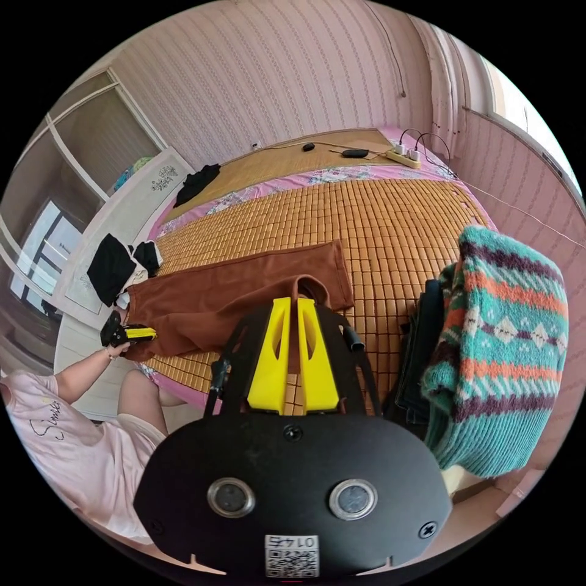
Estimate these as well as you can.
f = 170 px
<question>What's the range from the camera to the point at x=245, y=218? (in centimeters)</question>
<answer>55.5 centimeters from the camera.</answer>
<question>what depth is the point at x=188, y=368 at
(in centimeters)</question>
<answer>Maybe 35.4 centimeters.</answer>
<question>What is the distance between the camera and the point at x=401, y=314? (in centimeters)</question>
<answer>I'd estimate 26.5 centimeters.</answer>
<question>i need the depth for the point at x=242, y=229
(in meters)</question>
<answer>0.528 meters from the camera.</answer>
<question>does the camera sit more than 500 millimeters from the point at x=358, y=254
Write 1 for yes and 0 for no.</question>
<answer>0</answer>
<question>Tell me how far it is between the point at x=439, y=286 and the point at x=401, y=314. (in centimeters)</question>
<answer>About 9.0 centimeters.</answer>
